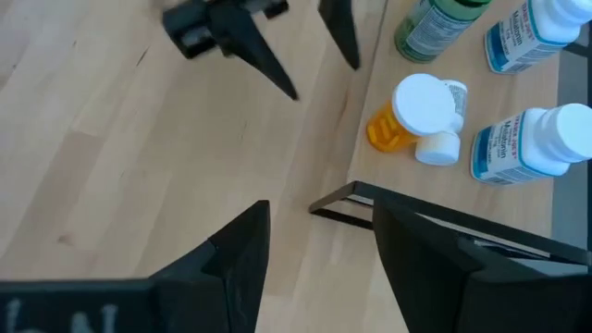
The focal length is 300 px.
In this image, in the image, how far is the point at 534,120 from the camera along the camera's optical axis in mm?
216

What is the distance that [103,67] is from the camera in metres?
0.398

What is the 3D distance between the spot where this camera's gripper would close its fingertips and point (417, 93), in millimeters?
143

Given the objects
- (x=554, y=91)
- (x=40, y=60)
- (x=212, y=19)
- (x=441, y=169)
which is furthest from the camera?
(x=40, y=60)

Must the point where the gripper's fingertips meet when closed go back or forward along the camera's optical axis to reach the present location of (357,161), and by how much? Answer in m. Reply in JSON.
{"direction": "forward", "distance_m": 0.146}

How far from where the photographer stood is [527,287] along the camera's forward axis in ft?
0.141

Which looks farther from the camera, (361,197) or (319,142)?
(319,142)

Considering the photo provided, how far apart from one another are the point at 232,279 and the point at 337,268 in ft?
1.097

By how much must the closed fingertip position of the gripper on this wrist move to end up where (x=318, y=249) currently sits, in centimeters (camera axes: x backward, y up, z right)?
(-26.8, -8.7, 2.3)

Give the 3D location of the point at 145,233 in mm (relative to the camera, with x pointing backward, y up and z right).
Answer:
(-356, -81, -175)

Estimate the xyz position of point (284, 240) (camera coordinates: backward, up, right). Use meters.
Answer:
(-0.375, -0.093, -0.010)

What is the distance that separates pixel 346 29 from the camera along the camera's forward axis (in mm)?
233

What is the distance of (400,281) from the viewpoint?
0.279 ft

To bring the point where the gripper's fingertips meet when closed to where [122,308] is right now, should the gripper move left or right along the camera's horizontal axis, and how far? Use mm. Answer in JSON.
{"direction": "left", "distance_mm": 31}

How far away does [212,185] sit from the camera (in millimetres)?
380

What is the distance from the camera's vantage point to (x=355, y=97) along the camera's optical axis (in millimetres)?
436

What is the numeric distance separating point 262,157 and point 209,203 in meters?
0.089

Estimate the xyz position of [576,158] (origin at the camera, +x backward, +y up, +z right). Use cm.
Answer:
(-19.8, 0.5, 19.1)

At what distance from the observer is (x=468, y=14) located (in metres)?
0.232

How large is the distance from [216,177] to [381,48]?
0.796ft

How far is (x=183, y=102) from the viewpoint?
40.1cm

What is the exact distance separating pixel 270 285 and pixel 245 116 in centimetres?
22.0

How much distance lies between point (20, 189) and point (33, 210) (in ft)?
0.102

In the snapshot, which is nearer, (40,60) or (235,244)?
(235,244)

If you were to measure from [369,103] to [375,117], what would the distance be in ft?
0.094

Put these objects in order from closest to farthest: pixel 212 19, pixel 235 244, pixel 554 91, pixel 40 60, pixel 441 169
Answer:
pixel 235 244 < pixel 212 19 < pixel 441 169 < pixel 554 91 < pixel 40 60

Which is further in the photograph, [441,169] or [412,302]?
[441,169]
